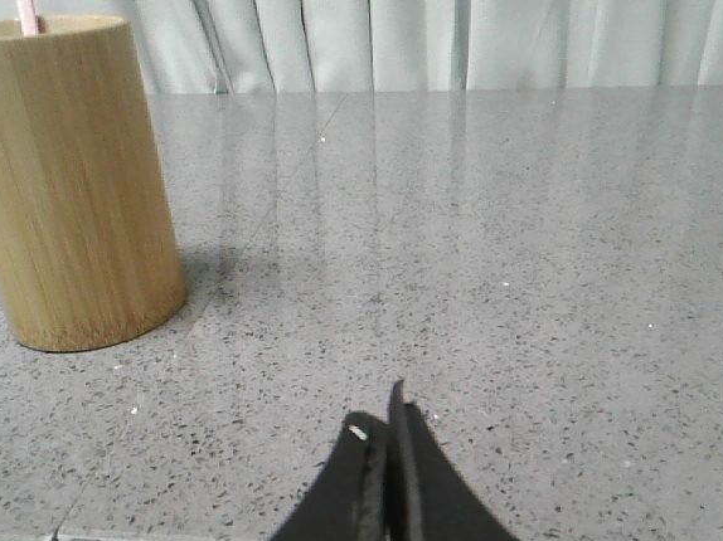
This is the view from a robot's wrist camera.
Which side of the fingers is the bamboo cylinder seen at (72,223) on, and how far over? 12.4cm left
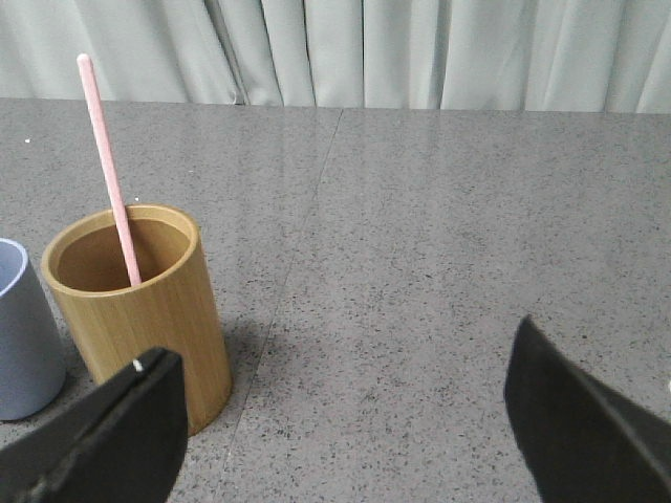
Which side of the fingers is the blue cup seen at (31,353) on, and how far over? 19.3cm left
